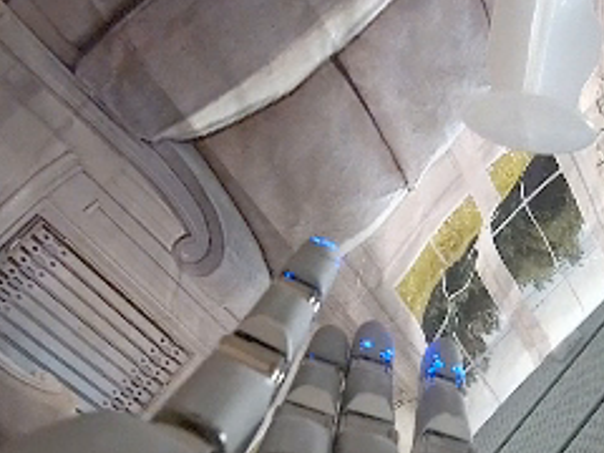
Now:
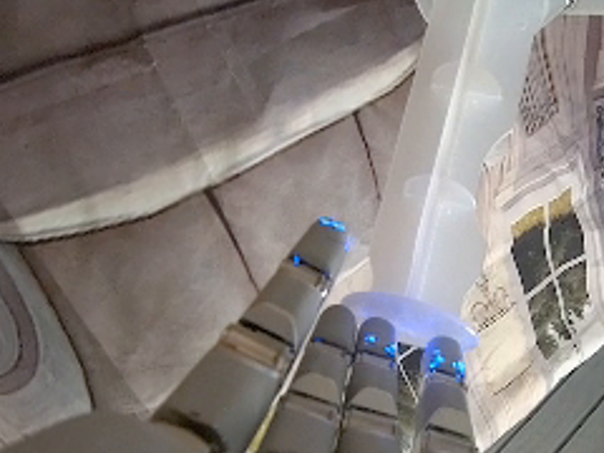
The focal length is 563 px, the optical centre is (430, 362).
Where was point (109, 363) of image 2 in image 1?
[279, 237]
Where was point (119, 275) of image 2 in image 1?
[275, 155]
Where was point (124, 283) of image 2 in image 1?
[280, 161]
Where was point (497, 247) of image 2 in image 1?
out of view
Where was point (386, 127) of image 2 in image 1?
out of view
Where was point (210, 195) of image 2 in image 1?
[336, 61]
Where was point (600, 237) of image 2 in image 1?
out of view
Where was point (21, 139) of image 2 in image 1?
[178, 42]
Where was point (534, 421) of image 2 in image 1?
out of view
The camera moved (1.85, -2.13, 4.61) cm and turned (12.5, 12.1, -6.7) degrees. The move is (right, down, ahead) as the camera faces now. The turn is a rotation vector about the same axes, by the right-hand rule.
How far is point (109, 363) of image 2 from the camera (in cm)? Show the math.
In image 1: (279, 237)
Lens distortion: small, but non-square pixels can throw off triangulation
Depth ≈ 50.8 cm
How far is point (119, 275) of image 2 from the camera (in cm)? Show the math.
In image 1: (275, 155)
Lens distortion: small, but non-square pixels can throw off triangulation
Depth ≈ 48.4 cm
